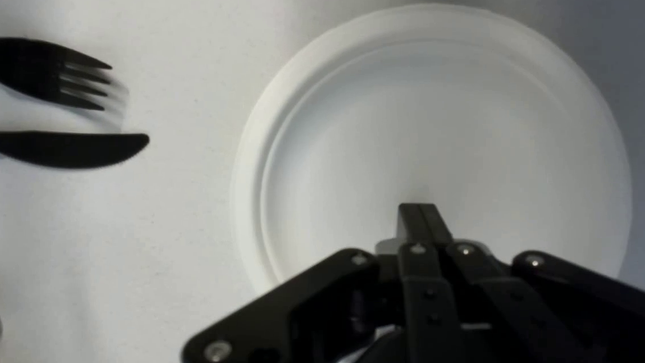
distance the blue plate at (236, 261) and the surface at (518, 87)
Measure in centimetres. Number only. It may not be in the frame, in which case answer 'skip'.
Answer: skip
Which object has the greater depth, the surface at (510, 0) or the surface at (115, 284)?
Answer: surface at (115, 284)
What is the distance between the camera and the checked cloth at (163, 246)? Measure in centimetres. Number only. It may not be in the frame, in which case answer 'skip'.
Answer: skip
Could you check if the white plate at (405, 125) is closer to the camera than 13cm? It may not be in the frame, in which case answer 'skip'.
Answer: no
